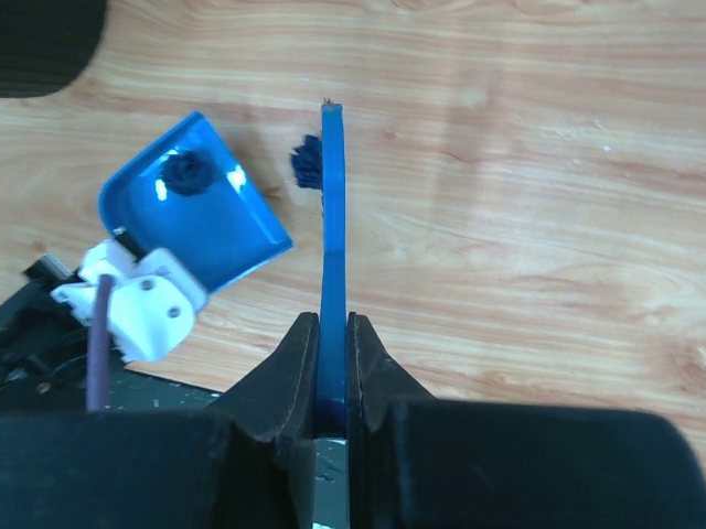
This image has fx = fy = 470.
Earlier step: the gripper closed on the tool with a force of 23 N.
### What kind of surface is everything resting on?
The things are on a light surface with a wood-grain pattern.

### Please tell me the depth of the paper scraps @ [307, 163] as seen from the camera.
Estimated at 38.6 centimetres.

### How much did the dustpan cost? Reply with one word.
Unknown

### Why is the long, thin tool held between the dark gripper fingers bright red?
It isn't red; the tool between the gripper fingers is blue.

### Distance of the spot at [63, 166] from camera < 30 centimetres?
nope

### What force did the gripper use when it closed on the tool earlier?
The gripper closed on the tool with a force of 23 N.

